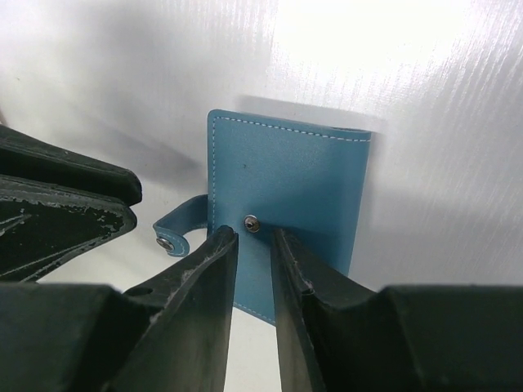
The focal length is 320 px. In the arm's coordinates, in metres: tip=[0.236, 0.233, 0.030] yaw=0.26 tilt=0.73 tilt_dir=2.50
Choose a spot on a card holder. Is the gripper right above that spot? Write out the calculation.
Card holder: at (286, 205)
Going straight down, the gripper lands at: (263, 227)
Offset right in the picture ≈ 0.012 m
Offset up in the picture ≈ 0.013 m
Picture right, in the arm's axes = (cos(yaw), sin(yaw)) = (cos(0.26), sin(0.26)) = (0.966, 0.257)
Picture up, in the arm's axes = (-sin(yaw), cos(yaw)) = (-0.257, 0.966)
Move = offset right × picture right + offset up × picture up = 0.012 × (0.966, 0.257) + 0.013 × (-0.257, 0.966) = (0.008, 0.016) m
New position = tip + move = (0.236, 0.233) + (0.008, 0.016) = (0.244, 0.249) m
Length of the move = √(0.008² + 0.016²) = 0.018 m
Lined up (within 0.02 m)? 0.018 < 0.02, so yes
